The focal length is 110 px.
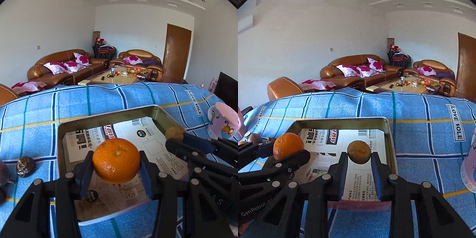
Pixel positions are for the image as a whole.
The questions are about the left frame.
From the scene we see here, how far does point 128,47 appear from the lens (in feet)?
11.160

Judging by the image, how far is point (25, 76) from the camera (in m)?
1.564

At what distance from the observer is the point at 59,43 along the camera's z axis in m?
2.104

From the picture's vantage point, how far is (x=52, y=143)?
0.184 meters

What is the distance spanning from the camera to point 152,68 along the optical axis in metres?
2.744

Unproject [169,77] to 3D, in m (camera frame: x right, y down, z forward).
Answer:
(1.904, -1.573, 3.702)

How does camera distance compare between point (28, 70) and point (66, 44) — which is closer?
point (28, 70)

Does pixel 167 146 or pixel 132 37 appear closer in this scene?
pixel 167 146

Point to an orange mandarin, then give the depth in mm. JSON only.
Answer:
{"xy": [116, 161], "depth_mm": 85}

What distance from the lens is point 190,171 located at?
0.074 m

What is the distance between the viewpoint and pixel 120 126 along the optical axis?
0.735 feet

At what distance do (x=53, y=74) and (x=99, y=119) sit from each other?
2002 millimetres

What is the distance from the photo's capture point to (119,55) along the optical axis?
10.951 feet

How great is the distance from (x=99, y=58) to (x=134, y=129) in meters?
3.467

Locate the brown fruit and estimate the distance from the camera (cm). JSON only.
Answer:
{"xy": [174, 134], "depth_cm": 13.7}

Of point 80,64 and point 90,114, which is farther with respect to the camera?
point 80,64

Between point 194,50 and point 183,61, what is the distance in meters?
0.694

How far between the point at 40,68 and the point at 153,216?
2.428 metres

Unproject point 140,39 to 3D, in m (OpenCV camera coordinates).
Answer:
(0.767, -2.806, 3.155)

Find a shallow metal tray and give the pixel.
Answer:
[60,146]

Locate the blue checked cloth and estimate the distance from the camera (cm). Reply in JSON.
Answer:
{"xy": [27, 113], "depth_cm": 19.1}
